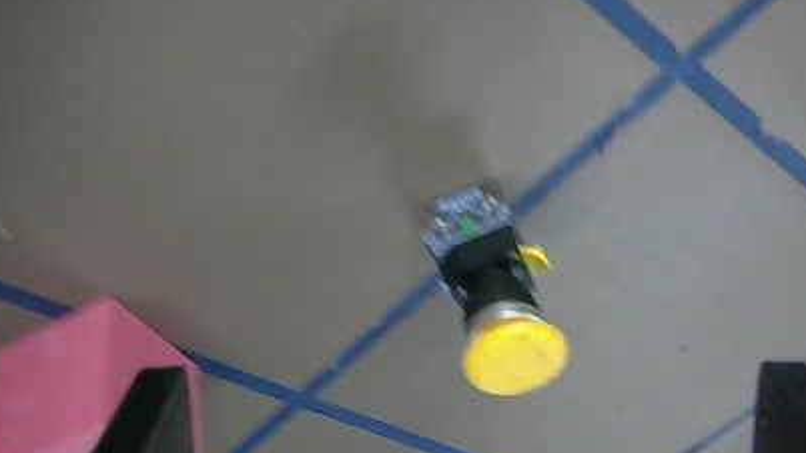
(1) Identify whether the pink cube seen at [59, 379] is left or right of the gripper in the image.
Solution: Left
(2) From the end effector's own viewpoint, up or down to point at the pink cube seen at [59, 379]?
Solution: Down
(3) remaining TCP advance to the pink cube seen at [59, 379]?
Solution: About 187 millimetres
